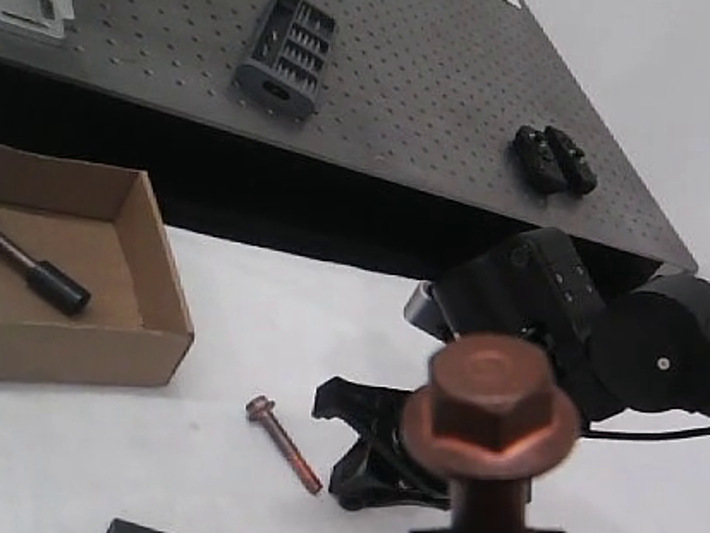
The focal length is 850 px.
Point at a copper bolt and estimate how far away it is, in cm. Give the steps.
Pixel: (258, 411)
Opposite edges: (252, 399), (322, 486)
Size in the image = sqrt((322 - 252)**2 + (486 - 399)**2) = 112 px
True size ~ 7.2 cm
Depth = focal length * true size / size in the image = 850 * 7.2 / 112 = 54.6 cm
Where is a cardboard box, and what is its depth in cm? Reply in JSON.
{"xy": [83, 217], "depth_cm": 57.8}
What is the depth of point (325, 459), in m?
0.570
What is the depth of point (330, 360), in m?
0.636
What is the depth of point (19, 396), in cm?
47.2
